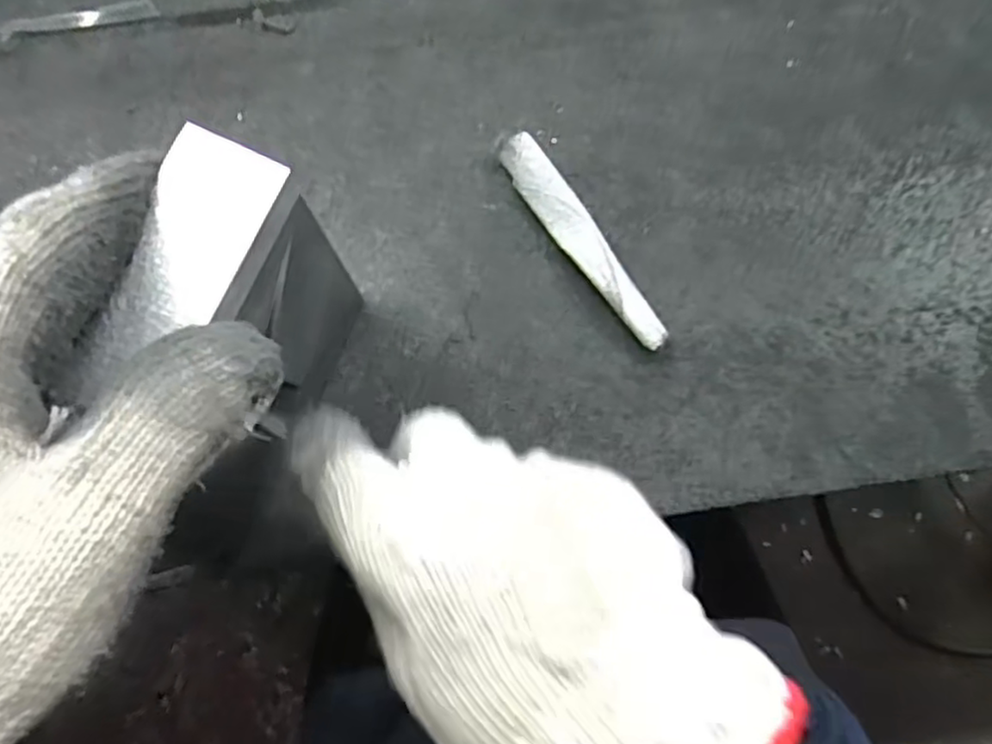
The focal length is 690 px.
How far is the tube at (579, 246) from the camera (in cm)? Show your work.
Edges: (505, 137), (662, 346)
Real size ≈ 12.3 cm
Apparent size = √((662 − 505)² + (346 − 137)²) = 261 px
Distance = focal length × real size / apparent size = 690 × 12.3 / 261 = 32.5 cm
